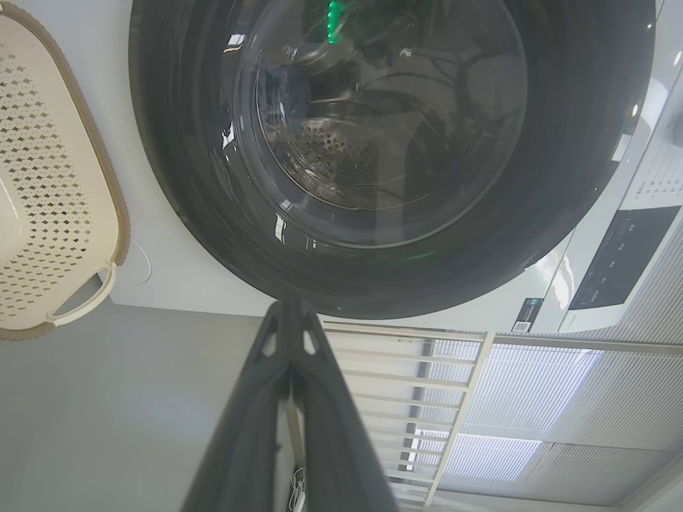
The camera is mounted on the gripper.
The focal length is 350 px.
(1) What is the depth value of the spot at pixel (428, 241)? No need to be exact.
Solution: 17 in.
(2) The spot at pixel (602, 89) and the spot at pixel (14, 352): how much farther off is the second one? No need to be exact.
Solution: 3 in.
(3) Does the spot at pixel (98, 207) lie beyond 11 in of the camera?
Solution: Yep.
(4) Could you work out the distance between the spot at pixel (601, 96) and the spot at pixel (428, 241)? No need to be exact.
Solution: 8 in.
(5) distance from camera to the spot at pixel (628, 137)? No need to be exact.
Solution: 13 in.
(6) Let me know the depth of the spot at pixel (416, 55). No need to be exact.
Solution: 14 in.
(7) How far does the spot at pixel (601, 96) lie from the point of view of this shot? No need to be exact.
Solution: 12 in.
